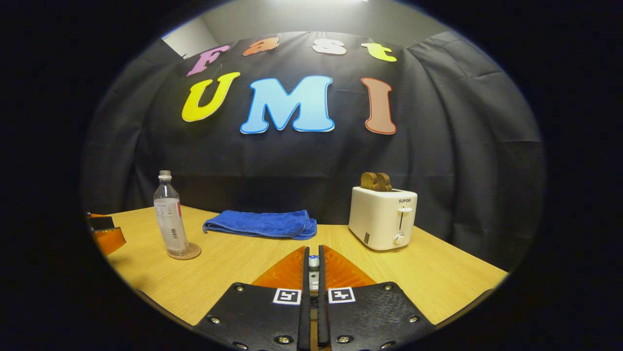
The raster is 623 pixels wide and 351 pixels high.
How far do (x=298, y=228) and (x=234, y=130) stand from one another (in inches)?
17.78

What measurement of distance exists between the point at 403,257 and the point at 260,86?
31.27 inches

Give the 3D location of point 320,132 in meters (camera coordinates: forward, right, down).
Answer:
(0.518, 0.030, -0.182)

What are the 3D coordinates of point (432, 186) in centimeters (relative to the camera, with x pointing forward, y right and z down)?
(49.7, 49.1, 3.3)

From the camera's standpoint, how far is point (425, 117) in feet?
1.698

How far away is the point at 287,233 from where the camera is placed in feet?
1.293

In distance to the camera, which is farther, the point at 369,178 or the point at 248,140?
the point at 248,140

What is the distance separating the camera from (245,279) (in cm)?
19.6

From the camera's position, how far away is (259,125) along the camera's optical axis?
0.506 metres

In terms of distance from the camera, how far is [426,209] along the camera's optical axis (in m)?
0.505

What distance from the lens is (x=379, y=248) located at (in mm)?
308

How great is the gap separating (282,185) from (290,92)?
0.401m

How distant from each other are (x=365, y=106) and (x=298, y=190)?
45.2 centimetres

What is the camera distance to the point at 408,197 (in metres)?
0.302

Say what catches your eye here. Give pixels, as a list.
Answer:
- bottle (170, 219)

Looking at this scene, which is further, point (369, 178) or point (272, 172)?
point (272, 172)

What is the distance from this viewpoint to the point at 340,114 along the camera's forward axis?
1.708 ft
